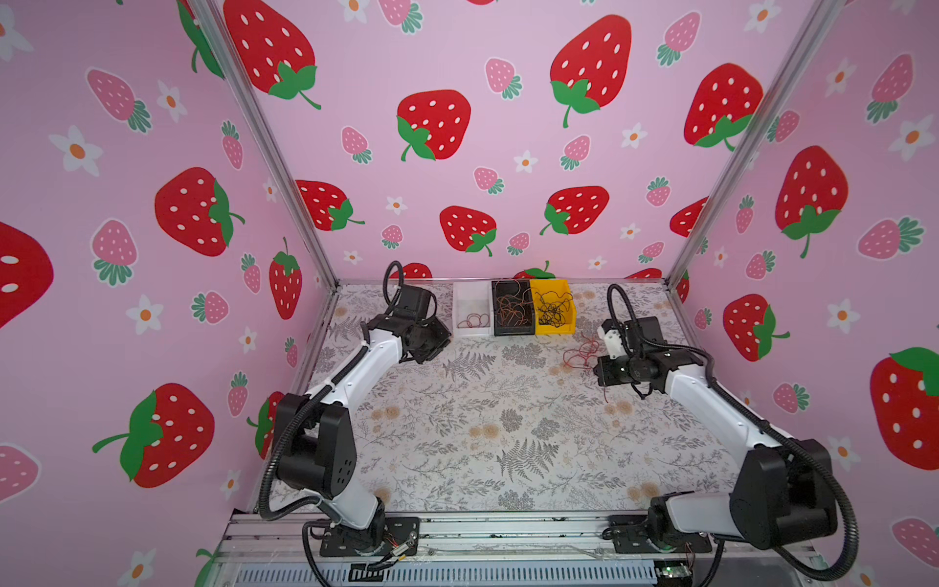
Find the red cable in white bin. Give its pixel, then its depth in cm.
(471, 320), 111.1 cm
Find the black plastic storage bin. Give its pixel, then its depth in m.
(512, 301), 1.137 m
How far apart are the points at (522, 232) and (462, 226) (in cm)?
18.9
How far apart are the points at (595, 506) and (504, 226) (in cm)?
79.2
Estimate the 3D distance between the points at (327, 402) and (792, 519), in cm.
59.0
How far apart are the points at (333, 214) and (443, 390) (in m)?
0.612
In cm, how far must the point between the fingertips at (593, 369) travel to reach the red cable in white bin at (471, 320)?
40.1
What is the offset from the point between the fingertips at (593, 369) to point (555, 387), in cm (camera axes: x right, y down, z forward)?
-7.5, 6.3, 9.7
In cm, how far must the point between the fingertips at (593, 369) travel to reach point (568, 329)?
20.2
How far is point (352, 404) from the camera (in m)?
0.500
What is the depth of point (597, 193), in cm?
102.9
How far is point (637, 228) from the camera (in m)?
1.119
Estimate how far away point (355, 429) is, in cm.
91.1
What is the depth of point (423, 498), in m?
0.809
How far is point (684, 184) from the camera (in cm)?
100.5
